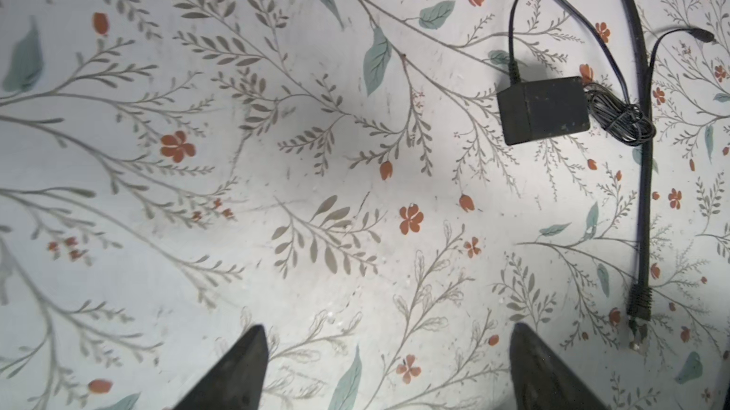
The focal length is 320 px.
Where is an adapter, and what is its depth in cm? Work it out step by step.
Position in the image: (543, 107)
Edges: (499, 116), (586, 99)
Size in pixels = √((586 − 499)² + (116 − 99)²) = 89 px
True size ≈ 5.5 cm
Depth = focal length × true size ÷ size in pixels = 320 × 5.5 ÷ 89 = 19.8 cm
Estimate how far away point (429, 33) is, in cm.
20.5
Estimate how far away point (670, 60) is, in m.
0.276
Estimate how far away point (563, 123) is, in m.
0.200
